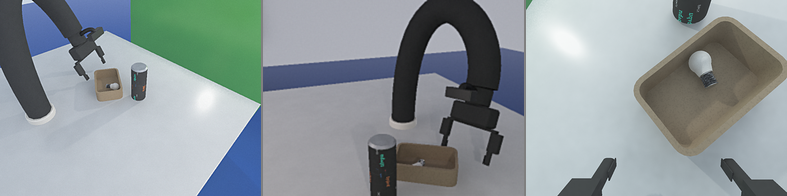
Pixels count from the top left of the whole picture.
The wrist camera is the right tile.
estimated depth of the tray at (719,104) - 16.9 cm
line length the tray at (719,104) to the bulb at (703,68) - 5.1 cm
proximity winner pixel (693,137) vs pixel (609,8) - pixel (693,137)
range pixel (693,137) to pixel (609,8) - 24.4 cm
